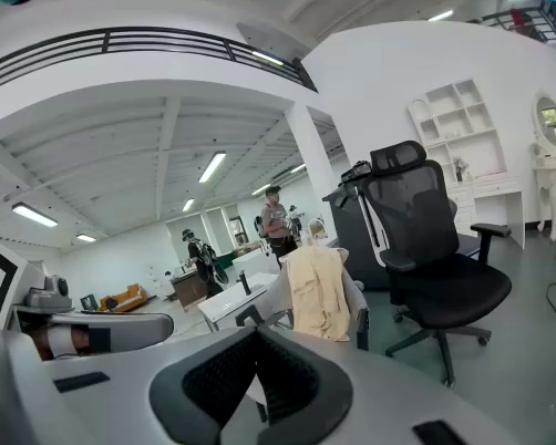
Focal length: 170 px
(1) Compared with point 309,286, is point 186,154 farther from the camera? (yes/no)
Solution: Yes.
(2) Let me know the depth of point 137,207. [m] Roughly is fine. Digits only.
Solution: 3.5
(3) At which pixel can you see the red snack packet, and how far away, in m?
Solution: Not in this picture.
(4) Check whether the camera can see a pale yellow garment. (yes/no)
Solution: Yes.
